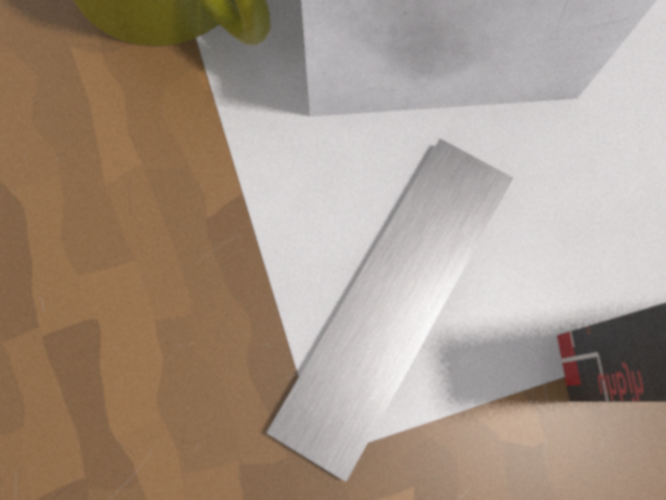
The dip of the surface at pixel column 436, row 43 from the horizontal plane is 90°.
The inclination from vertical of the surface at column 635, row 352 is 0°.
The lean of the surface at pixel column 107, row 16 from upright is 0°.
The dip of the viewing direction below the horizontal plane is 77°.
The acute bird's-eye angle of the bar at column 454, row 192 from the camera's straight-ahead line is 30°.
